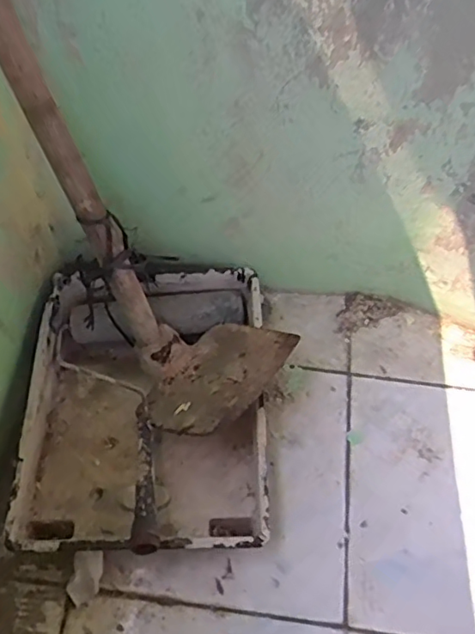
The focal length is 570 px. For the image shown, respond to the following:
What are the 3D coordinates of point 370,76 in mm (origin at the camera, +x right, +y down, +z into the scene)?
(128, -232, 542)

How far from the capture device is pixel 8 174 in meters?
0.64

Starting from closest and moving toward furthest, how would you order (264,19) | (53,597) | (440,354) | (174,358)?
(264,19) < (53,597) < (174,358) < (440,354)

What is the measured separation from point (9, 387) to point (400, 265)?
0.53 metres

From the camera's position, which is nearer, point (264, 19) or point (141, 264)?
point (264, 19)

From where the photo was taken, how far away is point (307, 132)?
1.993ft

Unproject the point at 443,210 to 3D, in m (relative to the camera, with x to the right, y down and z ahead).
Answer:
(0.246, -0.128, 0.681)

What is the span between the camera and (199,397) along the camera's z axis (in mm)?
678

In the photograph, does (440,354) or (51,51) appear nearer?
(51,51)

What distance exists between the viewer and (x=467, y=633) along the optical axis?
2.080ft

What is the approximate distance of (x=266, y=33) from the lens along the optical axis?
0.52m

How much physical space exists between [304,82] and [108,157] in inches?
9.53

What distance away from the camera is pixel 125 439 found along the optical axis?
2.291 feet

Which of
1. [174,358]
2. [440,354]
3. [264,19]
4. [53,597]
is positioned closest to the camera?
[264,19]

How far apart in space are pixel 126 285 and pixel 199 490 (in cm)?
24.6

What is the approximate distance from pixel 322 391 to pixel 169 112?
0.40 metres

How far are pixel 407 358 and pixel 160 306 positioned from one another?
346mm

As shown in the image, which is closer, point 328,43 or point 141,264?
point 328,43

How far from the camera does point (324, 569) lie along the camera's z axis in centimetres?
66.2

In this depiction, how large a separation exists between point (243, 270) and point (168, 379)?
178mm

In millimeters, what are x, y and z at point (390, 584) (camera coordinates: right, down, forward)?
(169, 295, 656)

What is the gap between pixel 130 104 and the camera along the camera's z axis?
0.60 meters

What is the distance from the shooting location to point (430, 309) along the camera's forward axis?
81.9cm
